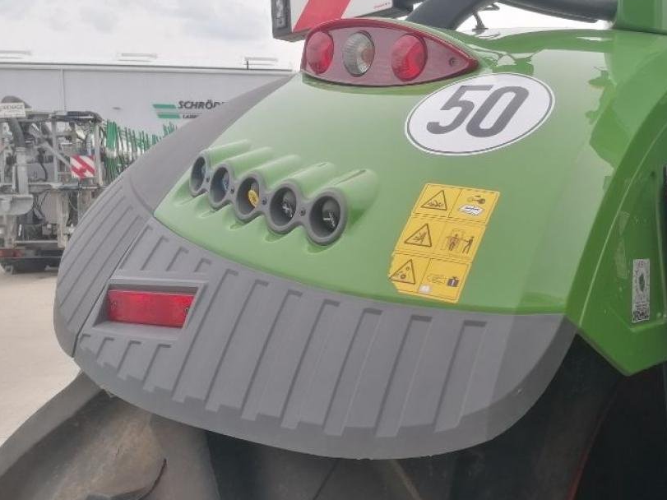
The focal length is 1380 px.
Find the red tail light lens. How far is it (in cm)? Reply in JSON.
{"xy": [382, 54], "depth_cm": 202.4}
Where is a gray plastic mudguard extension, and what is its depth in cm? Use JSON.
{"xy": [290, 342], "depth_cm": 170.1}
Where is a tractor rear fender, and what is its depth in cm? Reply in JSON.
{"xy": [397, 251], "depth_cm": 170.8}
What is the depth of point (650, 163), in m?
1.784
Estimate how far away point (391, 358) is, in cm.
163.2
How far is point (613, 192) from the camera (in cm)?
169.4
